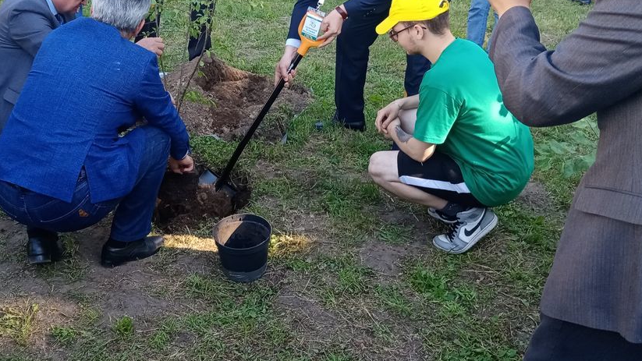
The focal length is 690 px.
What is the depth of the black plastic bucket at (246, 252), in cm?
345.1
